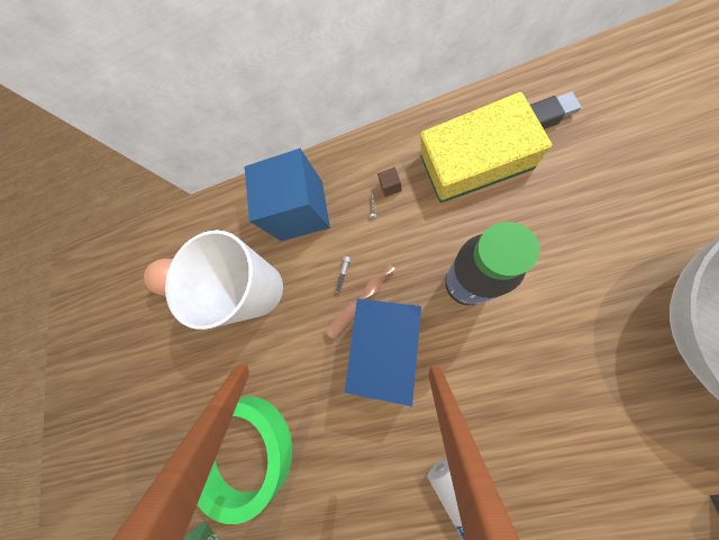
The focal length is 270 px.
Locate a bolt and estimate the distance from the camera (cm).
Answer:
[343,272], 27.9 cm

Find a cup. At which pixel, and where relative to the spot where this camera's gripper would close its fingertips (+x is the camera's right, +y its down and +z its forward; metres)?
[220,281], offset (-0.142, -0.030, 0.177)

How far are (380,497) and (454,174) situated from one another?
11.73 inches

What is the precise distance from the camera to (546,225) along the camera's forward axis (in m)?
0.253

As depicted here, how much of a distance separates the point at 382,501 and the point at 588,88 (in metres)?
0.446

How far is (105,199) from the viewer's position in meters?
1.331

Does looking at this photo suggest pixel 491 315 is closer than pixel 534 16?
Yes

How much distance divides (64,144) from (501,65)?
2182 millimetres

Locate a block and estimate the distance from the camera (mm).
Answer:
(383, 351), 205 mm

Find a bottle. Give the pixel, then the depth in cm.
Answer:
(495, 260), 14.3 cm

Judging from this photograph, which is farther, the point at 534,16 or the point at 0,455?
the point at 0,455

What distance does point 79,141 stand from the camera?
1469mm

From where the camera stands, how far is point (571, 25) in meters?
0.547

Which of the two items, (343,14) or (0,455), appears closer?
(343,14)

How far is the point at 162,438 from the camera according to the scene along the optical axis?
0.293 metres

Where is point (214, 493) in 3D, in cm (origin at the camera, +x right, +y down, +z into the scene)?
(-13.8, 21.2, 25.2)

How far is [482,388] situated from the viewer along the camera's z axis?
23.7 cm

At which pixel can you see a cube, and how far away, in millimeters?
[390, 181], 276 millimeters

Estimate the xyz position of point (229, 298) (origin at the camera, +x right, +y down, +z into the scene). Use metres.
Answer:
(-0.145, 0.032, 0.297)

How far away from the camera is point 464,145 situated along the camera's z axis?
247 millimetres

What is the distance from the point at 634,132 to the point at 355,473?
16.33 inches

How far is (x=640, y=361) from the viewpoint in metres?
0.217
